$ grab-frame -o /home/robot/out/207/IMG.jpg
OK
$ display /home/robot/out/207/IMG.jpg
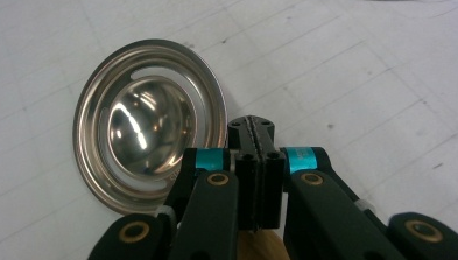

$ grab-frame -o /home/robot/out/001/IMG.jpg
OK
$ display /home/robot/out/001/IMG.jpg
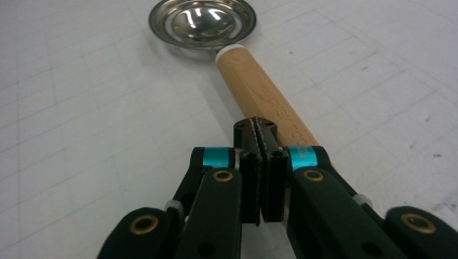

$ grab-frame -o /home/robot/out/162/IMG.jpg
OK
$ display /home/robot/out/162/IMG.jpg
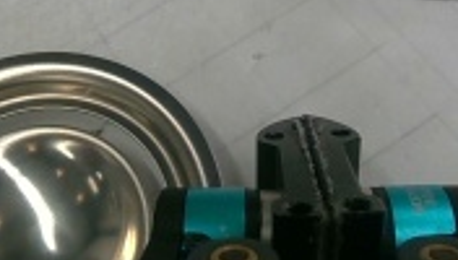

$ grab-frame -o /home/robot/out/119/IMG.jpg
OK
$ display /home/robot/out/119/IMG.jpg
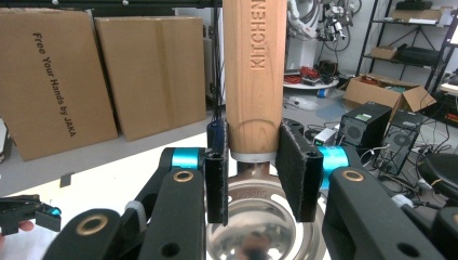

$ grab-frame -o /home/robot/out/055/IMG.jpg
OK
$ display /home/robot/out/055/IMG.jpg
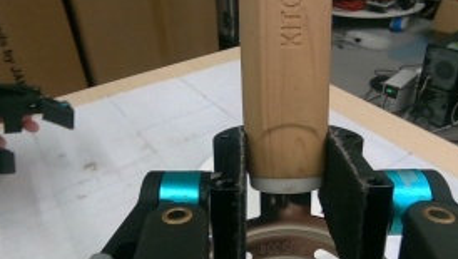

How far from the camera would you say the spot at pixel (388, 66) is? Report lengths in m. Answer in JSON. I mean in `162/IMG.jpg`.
{"answer_m": 0.119}
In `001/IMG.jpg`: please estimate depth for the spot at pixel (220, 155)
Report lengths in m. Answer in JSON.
{"answer_m": 0.081}
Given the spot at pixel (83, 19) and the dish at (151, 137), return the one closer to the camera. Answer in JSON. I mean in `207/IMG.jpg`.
{"answer": "dish at (151, 137)"}
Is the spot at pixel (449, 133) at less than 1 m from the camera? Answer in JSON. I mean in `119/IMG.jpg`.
{"answer": false}
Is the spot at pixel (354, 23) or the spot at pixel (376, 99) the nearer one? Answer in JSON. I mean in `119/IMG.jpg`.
{"answer": "spot at pixel (376, 99)"}
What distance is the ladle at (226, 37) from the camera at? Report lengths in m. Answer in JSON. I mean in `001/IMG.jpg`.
{"answer_m": 0.164}
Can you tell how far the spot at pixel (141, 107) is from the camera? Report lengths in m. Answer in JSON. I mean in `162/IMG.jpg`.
{"answer_m": 0.105}
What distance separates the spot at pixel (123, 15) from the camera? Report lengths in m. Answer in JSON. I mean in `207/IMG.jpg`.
{"answer_m": 0.145}
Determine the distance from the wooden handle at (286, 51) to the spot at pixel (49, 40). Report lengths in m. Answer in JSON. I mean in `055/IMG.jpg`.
{"answer_m": 1.946}
